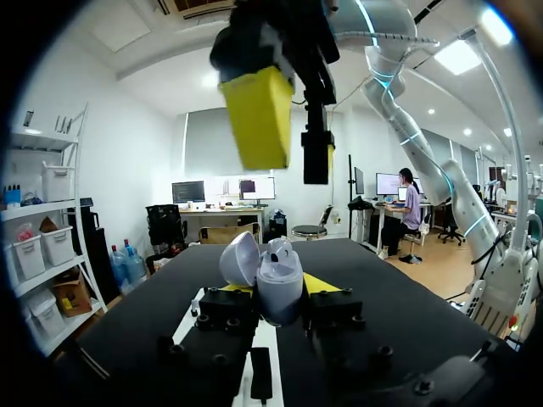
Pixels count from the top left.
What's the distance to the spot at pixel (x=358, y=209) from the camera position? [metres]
It's about 2.171 metres away.
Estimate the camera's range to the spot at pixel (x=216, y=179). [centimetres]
Around 283.2 centimetres.
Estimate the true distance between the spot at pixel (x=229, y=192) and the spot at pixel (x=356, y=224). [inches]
Just about 85.9 inches.
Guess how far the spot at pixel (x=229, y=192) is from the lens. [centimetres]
The camera is 285.5 centimetres from the spot at pixel (x=229, y=192).
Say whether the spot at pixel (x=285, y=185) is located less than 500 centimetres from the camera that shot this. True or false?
True.
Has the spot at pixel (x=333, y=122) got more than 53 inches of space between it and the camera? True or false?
True.
